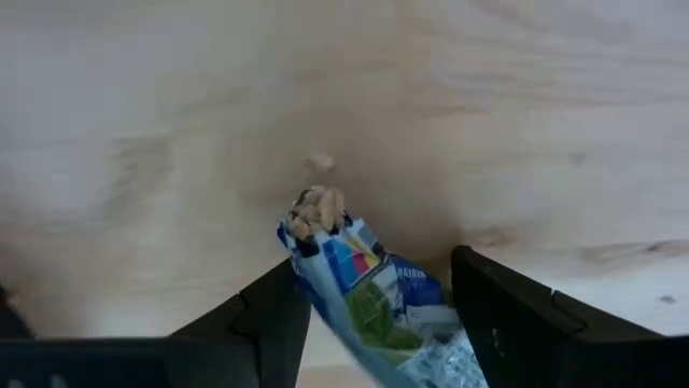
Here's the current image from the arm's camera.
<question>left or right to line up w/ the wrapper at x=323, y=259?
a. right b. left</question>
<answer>b.</answer>
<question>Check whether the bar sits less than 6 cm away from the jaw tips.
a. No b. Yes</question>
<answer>b.</answer>
